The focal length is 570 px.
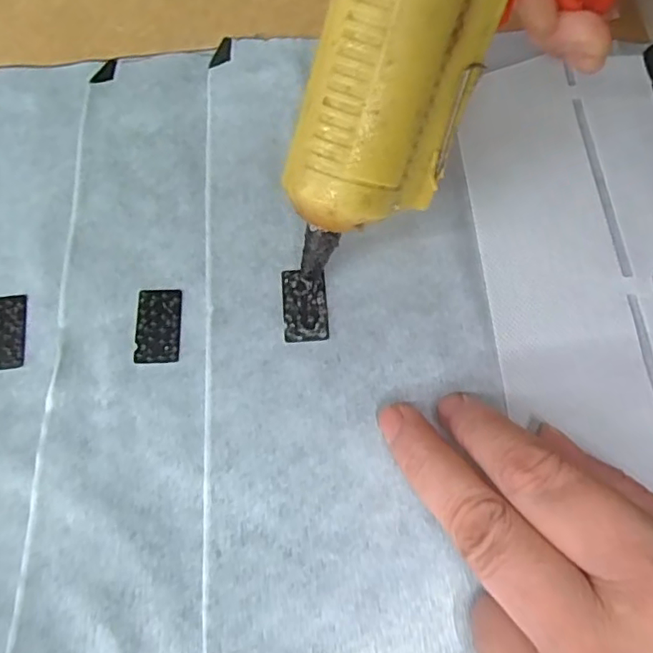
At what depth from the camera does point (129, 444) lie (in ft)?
0.636

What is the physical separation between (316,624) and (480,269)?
135mm

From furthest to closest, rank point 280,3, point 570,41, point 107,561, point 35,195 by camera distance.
1. point 280,3
2. point 35,195
3. point 570,41
4. point 107,561

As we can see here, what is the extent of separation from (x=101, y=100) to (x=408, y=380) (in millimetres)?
175

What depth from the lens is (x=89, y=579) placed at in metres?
0.177

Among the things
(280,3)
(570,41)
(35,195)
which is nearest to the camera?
(570,41)

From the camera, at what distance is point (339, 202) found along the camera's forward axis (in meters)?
0.180

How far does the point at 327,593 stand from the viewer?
178 millimetres

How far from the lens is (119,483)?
189 mm

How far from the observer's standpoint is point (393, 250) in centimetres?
22.0

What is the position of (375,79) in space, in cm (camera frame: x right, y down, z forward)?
(1.4, -7.1, 16.4)

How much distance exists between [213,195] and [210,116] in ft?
0.130

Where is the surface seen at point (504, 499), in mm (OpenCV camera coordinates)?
(49, 48, 159)

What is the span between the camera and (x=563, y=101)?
0.814 ft

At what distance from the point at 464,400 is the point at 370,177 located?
3.09 inches

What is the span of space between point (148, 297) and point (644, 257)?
0.189 metres

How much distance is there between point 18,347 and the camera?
0.205 meters

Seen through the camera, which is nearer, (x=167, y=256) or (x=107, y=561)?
(x=107, y=561)

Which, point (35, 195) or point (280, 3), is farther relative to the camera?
point (280, 3)

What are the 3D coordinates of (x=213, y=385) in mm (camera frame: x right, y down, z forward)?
(-40, 21, 202)

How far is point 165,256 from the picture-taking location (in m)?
0.220

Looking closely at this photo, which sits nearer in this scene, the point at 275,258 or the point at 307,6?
the point at 275,258

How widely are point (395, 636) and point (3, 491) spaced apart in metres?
0.134
